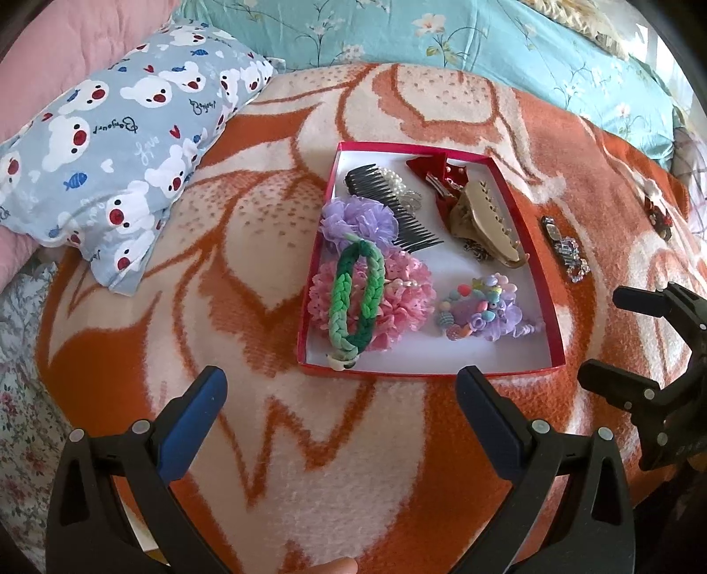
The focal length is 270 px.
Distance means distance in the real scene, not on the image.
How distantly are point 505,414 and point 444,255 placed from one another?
0.198 metres

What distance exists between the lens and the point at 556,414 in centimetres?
15.9

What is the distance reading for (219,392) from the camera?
0.099 meters

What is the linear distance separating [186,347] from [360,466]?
0.177m

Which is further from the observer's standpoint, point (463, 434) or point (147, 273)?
point (147, 273)

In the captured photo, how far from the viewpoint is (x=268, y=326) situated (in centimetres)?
21.4

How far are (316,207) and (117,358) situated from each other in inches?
10.84

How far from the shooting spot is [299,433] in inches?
6.14

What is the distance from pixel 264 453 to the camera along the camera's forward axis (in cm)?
15.2

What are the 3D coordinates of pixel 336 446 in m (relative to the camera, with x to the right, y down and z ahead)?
(-0.003, 0.098, 0.150)

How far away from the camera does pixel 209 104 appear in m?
0.308

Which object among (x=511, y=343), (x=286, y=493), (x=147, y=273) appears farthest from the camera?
(x=147, y=273)

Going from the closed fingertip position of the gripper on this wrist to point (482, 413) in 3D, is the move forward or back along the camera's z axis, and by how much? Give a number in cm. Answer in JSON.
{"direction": "back", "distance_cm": 5.0}

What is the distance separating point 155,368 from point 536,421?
0.278 metres

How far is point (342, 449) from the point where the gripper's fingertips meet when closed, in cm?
6.7

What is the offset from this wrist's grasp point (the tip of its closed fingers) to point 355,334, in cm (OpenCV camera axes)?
(1.0, -0.6, 4.2)

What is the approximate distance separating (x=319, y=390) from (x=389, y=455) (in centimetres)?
6.5

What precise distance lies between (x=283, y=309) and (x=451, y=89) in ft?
1.647

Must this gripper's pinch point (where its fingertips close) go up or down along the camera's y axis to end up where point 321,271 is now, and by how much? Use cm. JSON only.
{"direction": "up", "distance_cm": 4.8}

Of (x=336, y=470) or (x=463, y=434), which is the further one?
(x=463, y=434)

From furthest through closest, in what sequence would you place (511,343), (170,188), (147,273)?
1. (170,188)
2. (147,273)
3. (511,343)

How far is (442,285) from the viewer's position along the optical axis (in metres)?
0.231

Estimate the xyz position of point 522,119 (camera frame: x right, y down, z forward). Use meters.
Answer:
(0.358, -0.334, 0.368)

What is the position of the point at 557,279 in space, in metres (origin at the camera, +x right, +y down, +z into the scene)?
(0.250, -0.012, 0.240)

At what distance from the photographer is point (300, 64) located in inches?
17.11

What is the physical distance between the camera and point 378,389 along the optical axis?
0.185 metres

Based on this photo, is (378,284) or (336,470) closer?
(336,470)
